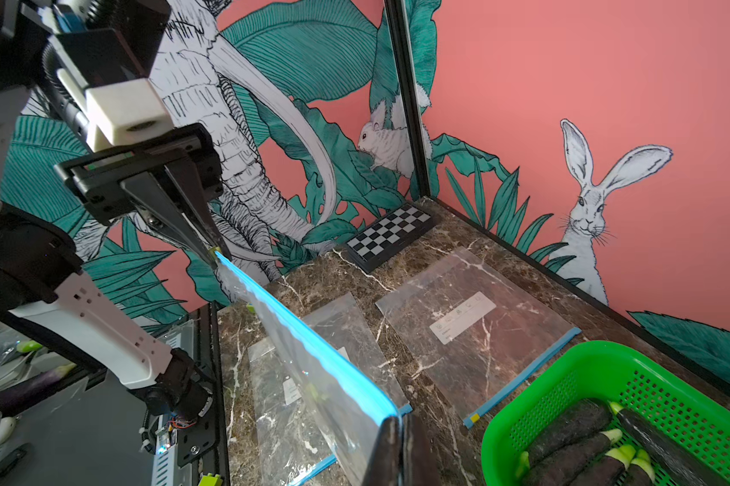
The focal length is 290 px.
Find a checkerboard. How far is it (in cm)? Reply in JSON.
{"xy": [394, 231], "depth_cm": 80.0}
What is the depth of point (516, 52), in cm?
50.5
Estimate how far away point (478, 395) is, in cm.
49.2
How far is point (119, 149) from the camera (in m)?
0.217
